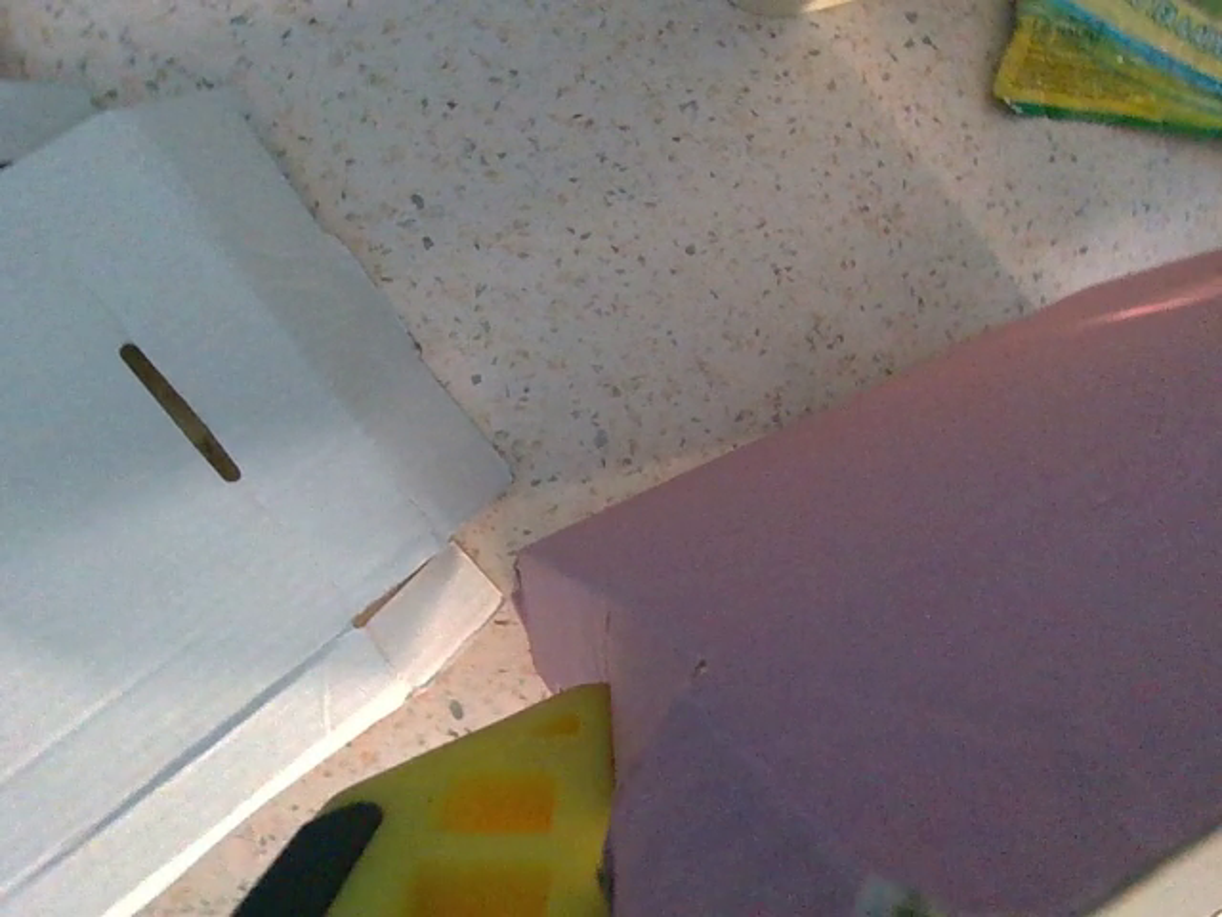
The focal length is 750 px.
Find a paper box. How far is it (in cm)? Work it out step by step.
Position in the image: (235, 449)
Edge pixels: (253, 136), (253, 799)
Size in the image = 799 - 136 = 663 px
Actual size ≈ 17.0 cm
Depth = focal length * actual size / size in the image = 750 * 17.0 / 663 = 19.2 cm
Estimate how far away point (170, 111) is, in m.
0.18
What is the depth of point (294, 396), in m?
0.18
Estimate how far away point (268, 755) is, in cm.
18.6
